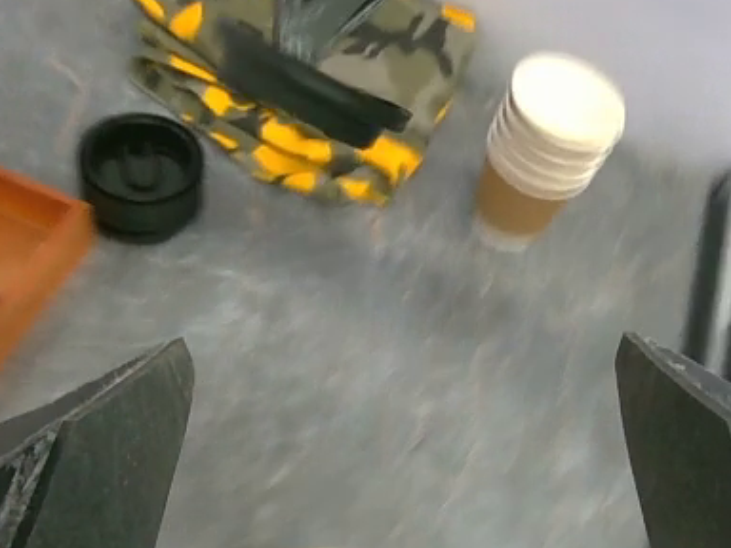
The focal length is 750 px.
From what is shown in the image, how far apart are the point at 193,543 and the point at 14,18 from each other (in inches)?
20.04

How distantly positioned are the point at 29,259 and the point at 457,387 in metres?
0.33

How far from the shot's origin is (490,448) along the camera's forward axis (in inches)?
21.02

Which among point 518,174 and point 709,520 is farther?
point 518,174

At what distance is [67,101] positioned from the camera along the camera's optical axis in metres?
0.65

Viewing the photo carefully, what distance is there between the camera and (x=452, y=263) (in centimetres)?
62.1

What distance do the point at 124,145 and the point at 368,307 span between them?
8.70 inches

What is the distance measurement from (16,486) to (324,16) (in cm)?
28.6

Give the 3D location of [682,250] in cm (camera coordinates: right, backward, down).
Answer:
(29.3, -67.2, -2.2)

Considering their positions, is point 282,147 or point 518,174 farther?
point 282,147

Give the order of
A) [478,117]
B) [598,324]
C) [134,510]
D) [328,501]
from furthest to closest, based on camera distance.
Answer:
1. [478,117]
2. [598,324]
3. [328,501]
4. [134,510]

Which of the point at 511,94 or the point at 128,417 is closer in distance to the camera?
the point at 128,417

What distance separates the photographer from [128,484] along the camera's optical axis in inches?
4.67

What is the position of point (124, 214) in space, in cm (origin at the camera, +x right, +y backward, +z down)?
(-17.0, -54.0, -4.3)

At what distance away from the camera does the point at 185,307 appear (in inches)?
22.00

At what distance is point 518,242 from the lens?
636 mm

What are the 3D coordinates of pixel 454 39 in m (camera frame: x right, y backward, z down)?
(0.087, -0.725, -0.231)

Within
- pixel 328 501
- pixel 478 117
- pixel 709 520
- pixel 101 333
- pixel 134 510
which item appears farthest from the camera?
pixel 478 117

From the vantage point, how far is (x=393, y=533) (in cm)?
48.9

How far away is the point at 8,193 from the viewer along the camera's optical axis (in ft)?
1.83

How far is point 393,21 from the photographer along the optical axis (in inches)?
28.50

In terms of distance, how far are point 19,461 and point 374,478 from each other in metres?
0.44

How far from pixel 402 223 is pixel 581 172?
6.27 inches
